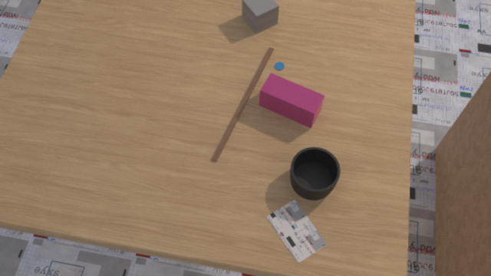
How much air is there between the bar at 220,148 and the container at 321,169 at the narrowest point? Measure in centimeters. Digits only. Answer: 11.8
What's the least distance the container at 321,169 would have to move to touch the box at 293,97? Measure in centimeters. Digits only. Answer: 5.8
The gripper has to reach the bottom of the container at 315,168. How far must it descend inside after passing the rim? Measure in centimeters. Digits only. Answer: 3.9
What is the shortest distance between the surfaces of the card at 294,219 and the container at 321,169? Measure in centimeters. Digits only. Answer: 1.0
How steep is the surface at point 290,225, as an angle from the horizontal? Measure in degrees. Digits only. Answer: 0
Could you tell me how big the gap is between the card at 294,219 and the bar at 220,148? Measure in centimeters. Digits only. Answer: 12.3
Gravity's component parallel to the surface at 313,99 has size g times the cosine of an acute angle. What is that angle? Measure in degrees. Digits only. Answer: 90
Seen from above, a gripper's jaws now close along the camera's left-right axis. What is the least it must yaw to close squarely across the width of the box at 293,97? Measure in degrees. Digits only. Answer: 63
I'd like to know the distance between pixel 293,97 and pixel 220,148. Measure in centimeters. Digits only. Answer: 14.6
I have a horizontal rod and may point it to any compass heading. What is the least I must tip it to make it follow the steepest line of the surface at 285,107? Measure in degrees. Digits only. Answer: 90
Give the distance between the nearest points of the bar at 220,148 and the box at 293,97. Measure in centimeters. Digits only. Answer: 2.2
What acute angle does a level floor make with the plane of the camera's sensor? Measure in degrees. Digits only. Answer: 29
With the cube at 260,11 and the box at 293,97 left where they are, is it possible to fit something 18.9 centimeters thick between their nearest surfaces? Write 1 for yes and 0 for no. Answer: 0
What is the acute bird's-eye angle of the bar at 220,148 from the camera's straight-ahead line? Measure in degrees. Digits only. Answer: 23
